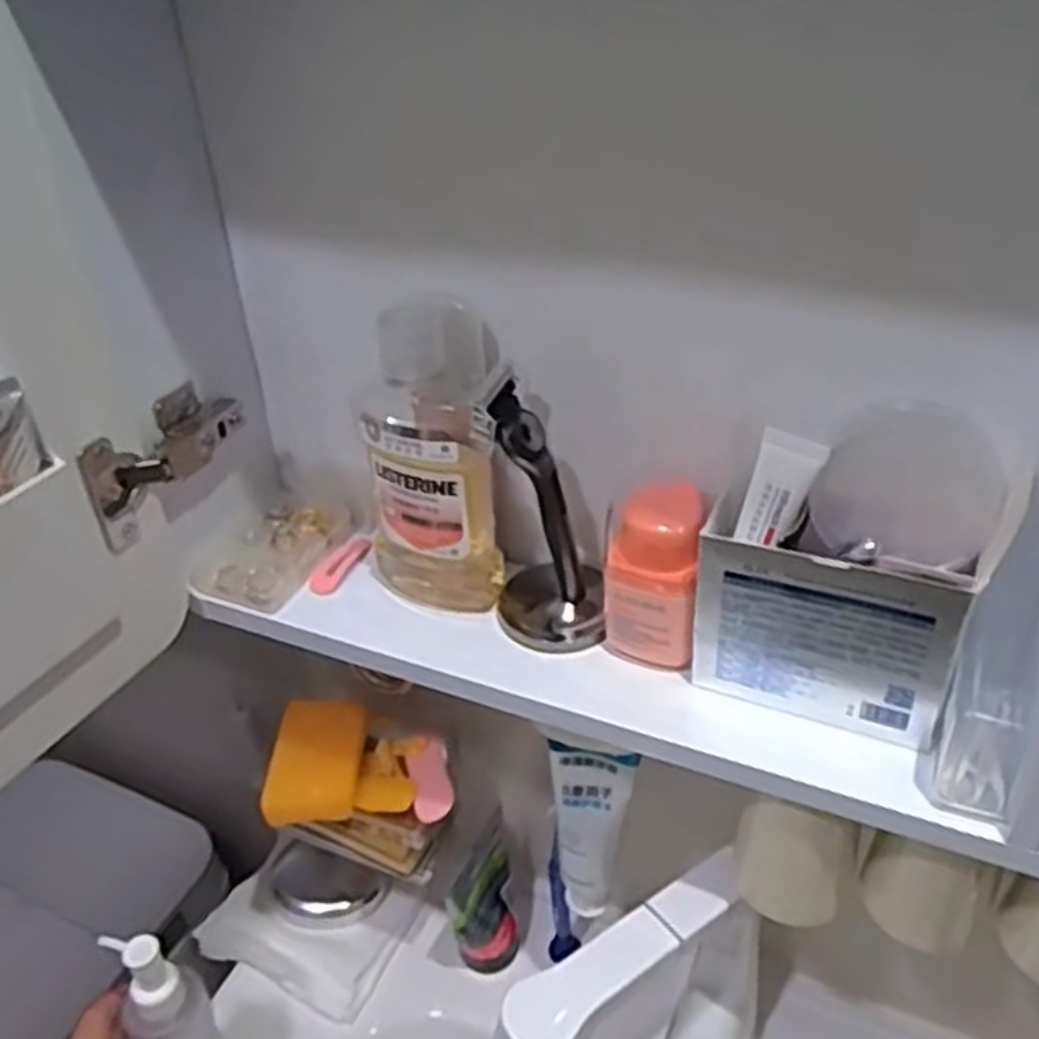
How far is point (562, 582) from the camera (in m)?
0.487
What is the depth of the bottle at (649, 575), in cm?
50.1
